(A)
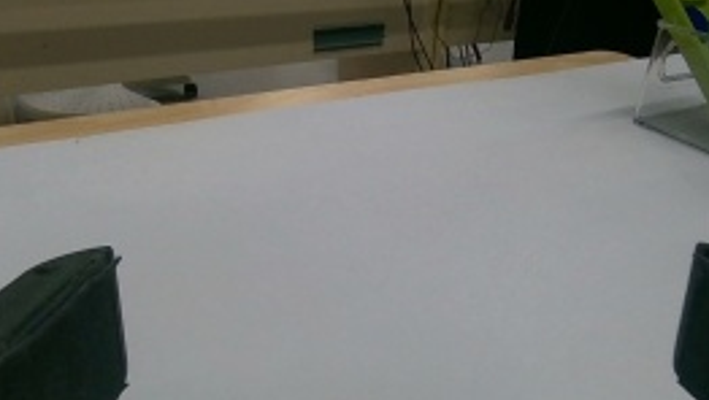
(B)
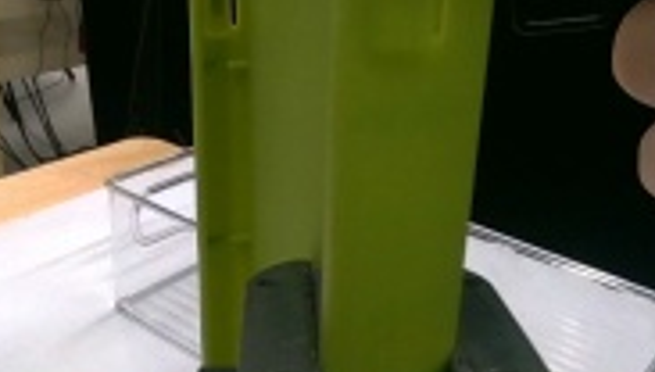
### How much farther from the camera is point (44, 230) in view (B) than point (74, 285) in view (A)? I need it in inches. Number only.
15.7

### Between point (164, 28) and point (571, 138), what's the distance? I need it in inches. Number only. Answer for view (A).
47.0

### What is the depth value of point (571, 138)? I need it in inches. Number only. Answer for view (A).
16.4

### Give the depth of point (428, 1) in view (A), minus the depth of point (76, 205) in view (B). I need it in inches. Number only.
45.5

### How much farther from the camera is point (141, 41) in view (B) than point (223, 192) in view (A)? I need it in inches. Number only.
44.3

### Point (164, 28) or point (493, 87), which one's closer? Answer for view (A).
point (493, 87)

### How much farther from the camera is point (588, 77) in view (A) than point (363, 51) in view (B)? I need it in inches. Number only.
18.9

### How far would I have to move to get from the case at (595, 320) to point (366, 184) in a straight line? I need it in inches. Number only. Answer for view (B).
12.2

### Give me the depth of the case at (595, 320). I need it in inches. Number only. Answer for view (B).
13.9

